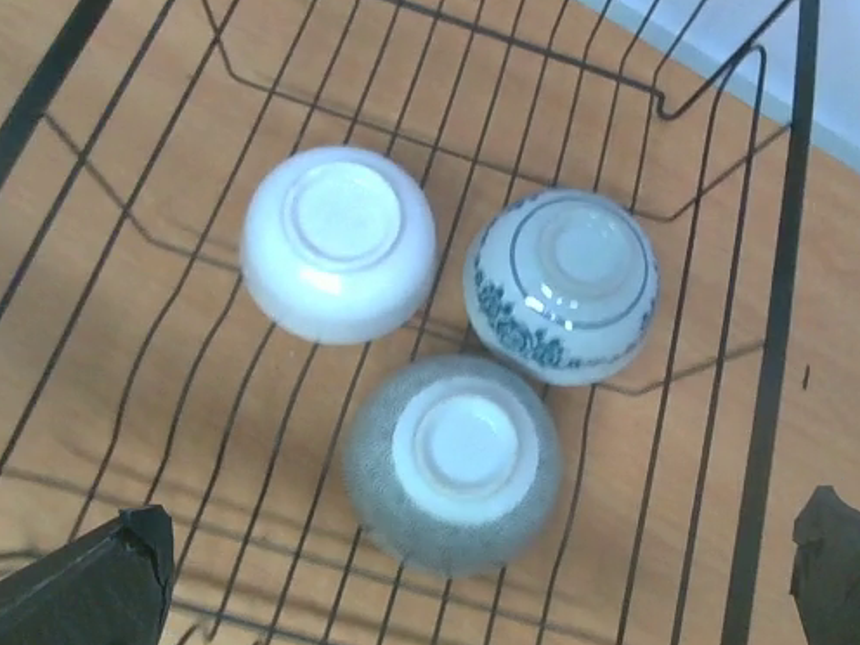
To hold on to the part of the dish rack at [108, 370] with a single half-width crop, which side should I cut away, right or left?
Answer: Right.
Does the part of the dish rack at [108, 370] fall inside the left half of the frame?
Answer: Yes.
